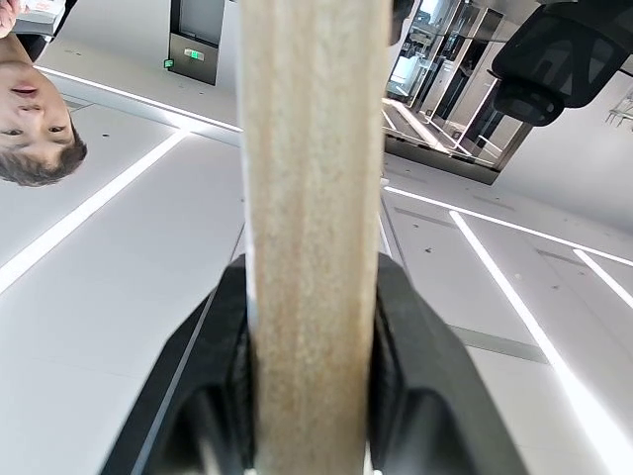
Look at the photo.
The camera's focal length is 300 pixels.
Q: What's the distance to the point at (288,334) from the camera position in mm?
A: 59
Q: How far is the point at (264,373) from me, looking through this camera in mm?
A: 59
Q: I want to know how far the point at (226,289) is from the point at (288,334). [mm]
A: 19
